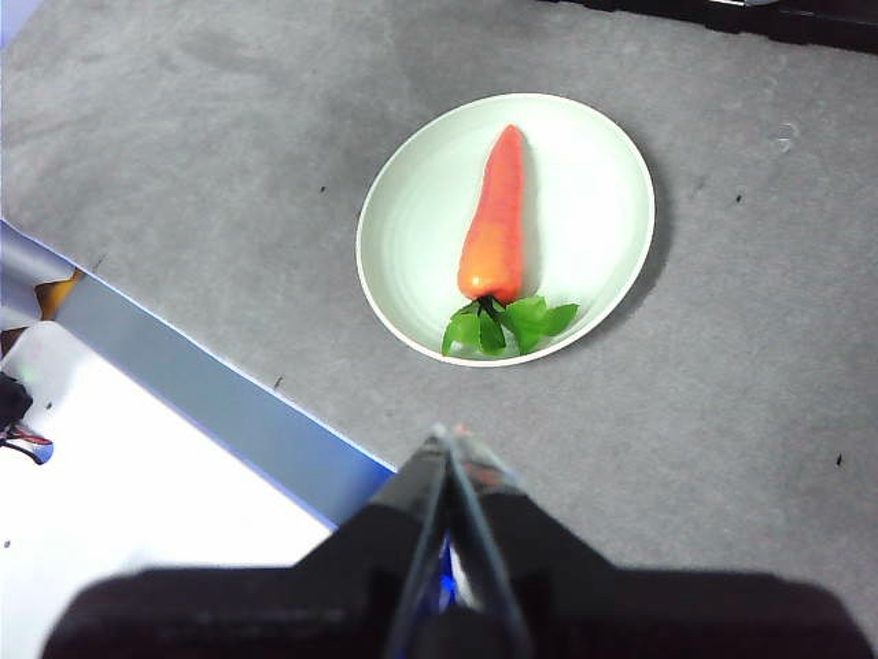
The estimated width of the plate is 0.199 metres.
